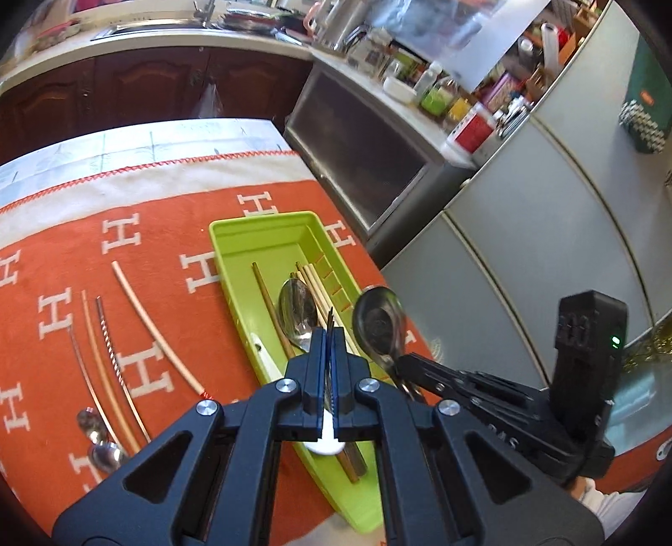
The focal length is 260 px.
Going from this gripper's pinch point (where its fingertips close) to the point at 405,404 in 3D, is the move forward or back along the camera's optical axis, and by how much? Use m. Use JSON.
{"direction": "back", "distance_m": 0.063}

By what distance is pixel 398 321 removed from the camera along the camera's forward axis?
0.178 meters

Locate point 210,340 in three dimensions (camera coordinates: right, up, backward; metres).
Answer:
(-0.103, -0.067, -0.203)

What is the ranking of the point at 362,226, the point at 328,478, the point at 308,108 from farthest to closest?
the point at 308,108 → the point at 362,226 → the point at 328,478

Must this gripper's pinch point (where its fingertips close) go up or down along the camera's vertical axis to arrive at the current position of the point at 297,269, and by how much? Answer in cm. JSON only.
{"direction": "up", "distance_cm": 2.9}

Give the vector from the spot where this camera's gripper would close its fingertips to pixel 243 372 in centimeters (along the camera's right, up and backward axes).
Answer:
(-7.3, -5.8, -7.1)

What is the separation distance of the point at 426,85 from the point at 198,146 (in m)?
0.739

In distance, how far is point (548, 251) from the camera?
16.01 inches

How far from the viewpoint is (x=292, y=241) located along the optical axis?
0.296 meters

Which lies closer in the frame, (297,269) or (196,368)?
(196,368)

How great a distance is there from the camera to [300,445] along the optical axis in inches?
5.97

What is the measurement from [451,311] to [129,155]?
75.7cm

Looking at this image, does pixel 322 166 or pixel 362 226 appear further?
pixel 322 166

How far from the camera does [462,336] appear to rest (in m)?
0.600

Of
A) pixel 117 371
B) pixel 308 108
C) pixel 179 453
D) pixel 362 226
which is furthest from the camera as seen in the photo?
pixel 308 108

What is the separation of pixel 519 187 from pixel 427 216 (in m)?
0.294

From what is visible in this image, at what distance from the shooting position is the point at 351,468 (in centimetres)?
17.9

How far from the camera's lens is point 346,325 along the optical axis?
0.259 m

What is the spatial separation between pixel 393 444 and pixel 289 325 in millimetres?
180

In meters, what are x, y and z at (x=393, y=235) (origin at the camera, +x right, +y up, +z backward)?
(0.193, 0.087, -0.753)

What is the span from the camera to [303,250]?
300 mm

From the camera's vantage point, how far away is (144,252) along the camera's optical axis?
213mm

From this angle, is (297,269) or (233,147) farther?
(233,147)

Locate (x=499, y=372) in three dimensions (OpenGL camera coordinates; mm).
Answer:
(445, -280, -522)

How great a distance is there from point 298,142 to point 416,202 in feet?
1.654

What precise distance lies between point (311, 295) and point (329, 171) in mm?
666

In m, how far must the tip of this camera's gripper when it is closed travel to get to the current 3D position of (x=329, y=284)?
0.145
